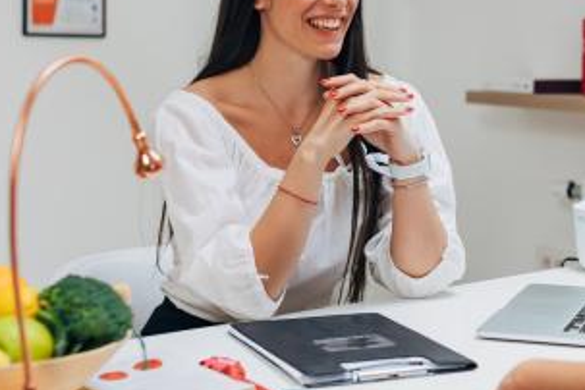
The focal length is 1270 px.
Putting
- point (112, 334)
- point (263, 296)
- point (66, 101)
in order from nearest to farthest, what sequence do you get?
point (112, 334) → point (263, 296) → point (66, 101)

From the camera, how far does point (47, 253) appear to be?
3.44 meters

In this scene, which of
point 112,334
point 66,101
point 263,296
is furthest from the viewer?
point 66,101

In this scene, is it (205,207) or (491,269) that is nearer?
(205,207)

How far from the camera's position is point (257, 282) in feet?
6.60

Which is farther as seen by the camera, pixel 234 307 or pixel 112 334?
pixel 234 307

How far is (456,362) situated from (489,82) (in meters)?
2.37

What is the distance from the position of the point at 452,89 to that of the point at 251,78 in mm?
1830

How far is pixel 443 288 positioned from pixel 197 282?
42 cm

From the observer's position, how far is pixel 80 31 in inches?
135

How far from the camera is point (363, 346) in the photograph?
1.70 metres

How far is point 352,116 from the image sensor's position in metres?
2.05

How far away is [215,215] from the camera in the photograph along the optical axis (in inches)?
82.1

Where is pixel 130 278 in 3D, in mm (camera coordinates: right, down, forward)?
(-292, 153, 2334)

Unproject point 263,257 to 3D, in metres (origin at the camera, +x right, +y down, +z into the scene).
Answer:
(-0.05, 0.10, 2.04)

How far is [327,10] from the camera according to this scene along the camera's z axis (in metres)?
2.24

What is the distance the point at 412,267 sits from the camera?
7.00 ft

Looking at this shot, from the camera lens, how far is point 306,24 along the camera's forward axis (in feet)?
7.35

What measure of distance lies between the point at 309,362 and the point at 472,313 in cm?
44

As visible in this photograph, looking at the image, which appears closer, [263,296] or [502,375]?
[502,375]

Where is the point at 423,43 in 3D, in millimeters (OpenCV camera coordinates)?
(431, -497, 4153)

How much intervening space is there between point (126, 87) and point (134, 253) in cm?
123

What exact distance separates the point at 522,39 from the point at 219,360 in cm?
243
